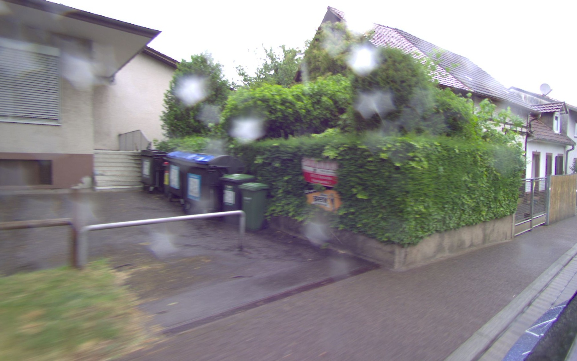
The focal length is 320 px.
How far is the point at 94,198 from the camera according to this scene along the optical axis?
28.2ft

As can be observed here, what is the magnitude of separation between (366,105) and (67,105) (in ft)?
32.4

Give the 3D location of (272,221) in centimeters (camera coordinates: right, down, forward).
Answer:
(-36, 86, 691)

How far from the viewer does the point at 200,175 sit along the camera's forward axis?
23.8 ft

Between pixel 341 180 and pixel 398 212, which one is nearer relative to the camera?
pixel 398 212

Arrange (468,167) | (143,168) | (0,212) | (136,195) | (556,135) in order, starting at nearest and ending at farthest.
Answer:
1. (468,167)
2. (0,212)
3. (136,195)
4. (143,168)
5. (556,135)

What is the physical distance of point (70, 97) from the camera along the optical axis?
1016 centimetres

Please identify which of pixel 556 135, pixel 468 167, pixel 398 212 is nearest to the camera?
pixel 398 212

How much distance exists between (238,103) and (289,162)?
2.87 m

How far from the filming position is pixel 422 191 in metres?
4.74

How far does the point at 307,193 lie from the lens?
625cm

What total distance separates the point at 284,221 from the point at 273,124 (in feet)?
8.01

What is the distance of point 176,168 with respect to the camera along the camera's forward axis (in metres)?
8.50

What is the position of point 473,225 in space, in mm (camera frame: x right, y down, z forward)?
(3586, 839, 6264)

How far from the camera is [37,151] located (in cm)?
966

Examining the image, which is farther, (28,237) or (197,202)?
(197,202)

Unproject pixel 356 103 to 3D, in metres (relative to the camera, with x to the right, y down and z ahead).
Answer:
(1.12, -1.21, 5.21)

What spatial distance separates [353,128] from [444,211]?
204cm

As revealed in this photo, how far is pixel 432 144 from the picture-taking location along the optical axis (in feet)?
15.8

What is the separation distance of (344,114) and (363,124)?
3.73ft

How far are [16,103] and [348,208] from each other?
10351 millimetres

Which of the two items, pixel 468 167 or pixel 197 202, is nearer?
pixel 468 167

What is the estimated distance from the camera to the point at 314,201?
20.2ft
